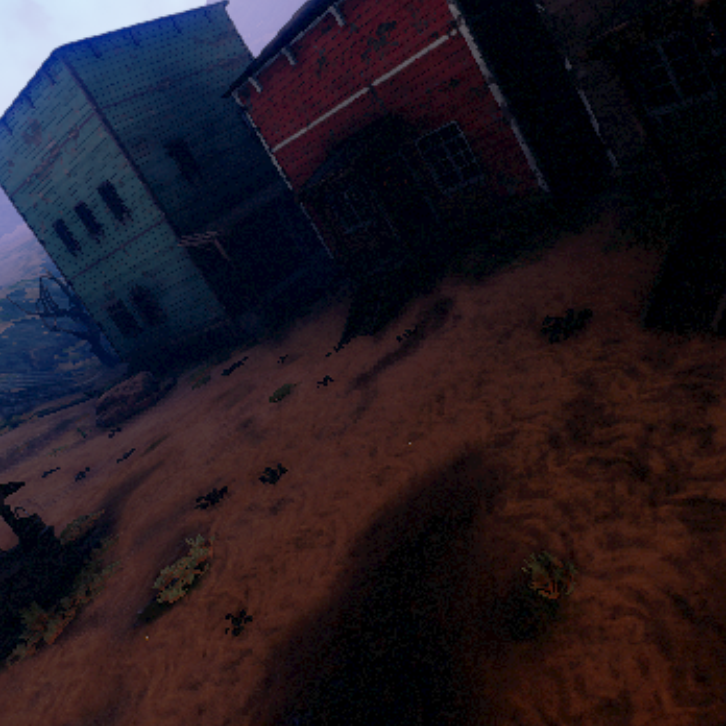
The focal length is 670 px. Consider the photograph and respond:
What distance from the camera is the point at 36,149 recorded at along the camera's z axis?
23.0m

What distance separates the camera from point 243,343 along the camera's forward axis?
2279cm

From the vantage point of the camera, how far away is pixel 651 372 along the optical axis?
8464mm

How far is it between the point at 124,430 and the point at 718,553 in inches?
747

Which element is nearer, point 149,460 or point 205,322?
point 149,460

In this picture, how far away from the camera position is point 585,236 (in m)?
13.0

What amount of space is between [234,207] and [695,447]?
19.1 metres

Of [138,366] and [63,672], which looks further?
[138,366]

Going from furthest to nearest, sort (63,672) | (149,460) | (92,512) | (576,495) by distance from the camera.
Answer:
(149,460), (92,512), (63,672), (576,495)

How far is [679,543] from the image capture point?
607 cm

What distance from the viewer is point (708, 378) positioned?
25.6ft

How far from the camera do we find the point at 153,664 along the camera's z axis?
28.5ft

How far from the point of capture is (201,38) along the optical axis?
78.6 ft

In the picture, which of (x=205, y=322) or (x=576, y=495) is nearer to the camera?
(x=576, y=495)

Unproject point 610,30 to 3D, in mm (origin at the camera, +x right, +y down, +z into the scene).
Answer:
(3197, -4371, 8487)

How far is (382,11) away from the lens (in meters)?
14.4

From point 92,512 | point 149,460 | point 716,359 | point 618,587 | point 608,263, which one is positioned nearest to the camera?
point 618,587

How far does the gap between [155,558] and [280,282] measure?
13.9 m

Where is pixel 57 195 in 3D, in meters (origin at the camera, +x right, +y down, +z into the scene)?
(-11.52, -6.39, 23.93)

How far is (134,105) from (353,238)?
9069 millimetres

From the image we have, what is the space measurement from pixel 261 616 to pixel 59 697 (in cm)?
331

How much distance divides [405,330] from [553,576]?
865 cm

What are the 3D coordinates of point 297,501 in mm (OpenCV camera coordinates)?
(-1052, 2068, 10505)
